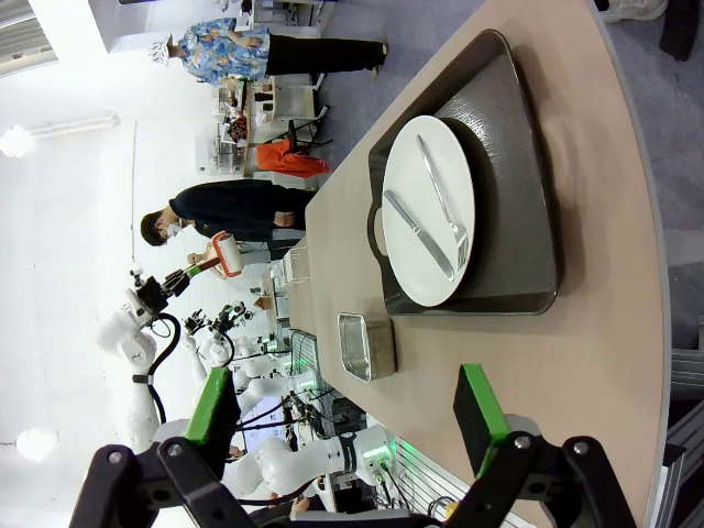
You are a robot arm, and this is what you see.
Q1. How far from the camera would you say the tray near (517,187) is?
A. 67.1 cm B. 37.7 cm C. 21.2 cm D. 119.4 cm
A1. B

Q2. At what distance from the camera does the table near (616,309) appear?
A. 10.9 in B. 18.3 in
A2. A

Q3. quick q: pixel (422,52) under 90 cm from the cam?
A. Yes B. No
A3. B

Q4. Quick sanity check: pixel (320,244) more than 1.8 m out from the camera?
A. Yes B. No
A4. B

